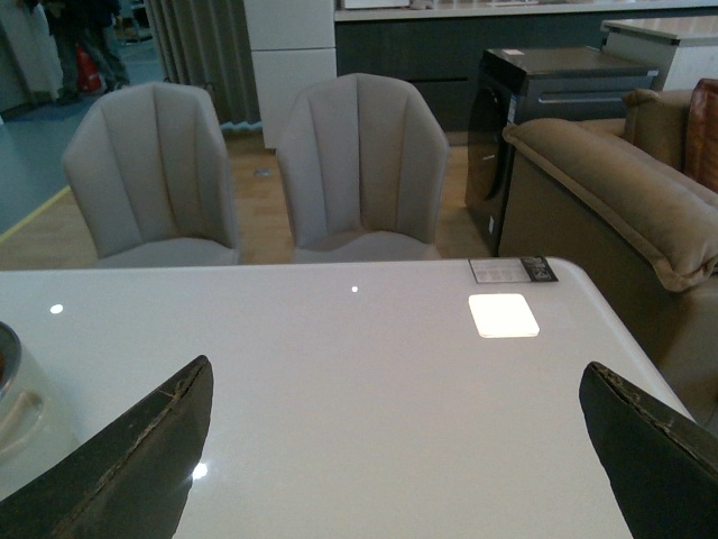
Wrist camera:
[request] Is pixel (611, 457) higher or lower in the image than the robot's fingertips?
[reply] lower
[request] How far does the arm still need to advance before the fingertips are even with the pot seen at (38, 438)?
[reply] 7.0in
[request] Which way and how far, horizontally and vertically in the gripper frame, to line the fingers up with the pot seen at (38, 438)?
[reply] left: 11.0in, down: 9.3in
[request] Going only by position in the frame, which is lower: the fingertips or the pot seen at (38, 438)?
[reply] the pot seen at (38, 438)
